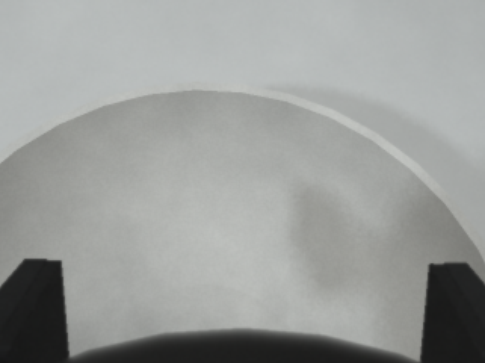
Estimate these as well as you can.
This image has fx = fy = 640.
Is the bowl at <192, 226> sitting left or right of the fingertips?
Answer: left
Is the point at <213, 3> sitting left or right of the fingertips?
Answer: left
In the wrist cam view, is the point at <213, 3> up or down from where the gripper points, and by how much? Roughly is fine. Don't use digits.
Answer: three centimetres up
